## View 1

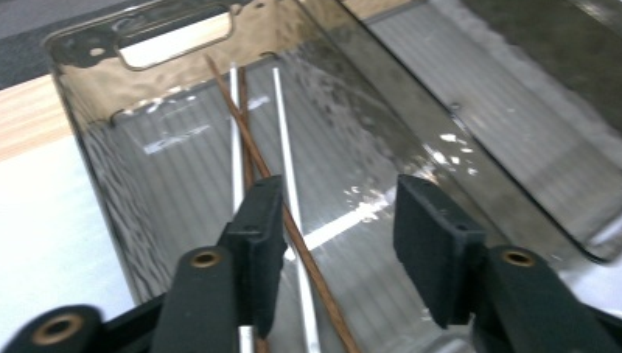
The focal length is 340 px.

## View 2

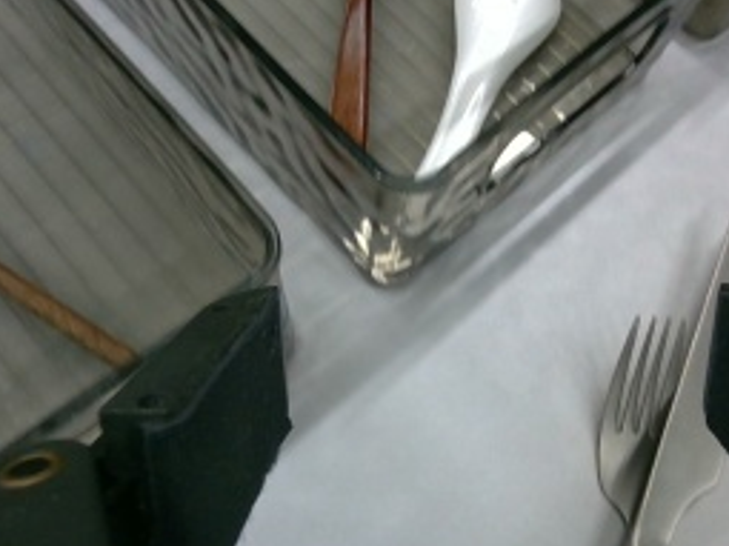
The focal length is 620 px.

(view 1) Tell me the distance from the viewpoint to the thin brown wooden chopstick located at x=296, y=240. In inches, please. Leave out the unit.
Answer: 8.8
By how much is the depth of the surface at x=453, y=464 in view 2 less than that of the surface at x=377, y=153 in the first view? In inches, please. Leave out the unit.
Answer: 1.5
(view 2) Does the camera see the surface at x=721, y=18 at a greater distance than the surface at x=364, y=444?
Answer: Yes.
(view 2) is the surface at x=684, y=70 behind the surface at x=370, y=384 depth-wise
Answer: Yes.
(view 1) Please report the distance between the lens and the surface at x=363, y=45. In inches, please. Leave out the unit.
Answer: 8.7
